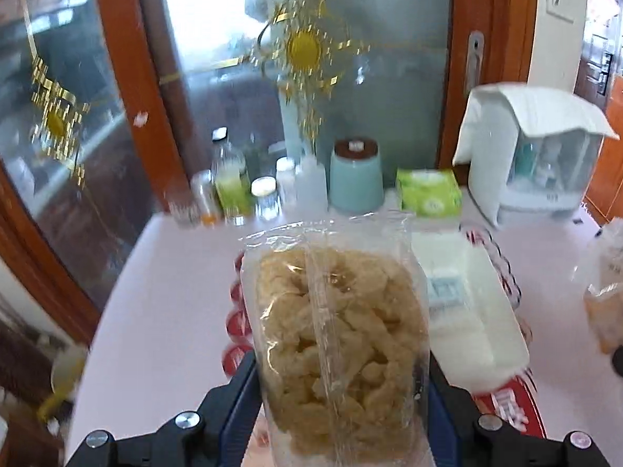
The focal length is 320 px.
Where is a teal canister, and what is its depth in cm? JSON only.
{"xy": [355, 159], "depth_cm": 56.6}
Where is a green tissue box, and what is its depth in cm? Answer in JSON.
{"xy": [428, 192], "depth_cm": 60.0}
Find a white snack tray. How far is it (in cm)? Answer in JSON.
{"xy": [477, 344], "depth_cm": 43.0}
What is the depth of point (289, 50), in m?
0.49
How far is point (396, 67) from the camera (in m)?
0.53
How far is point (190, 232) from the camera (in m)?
0.65
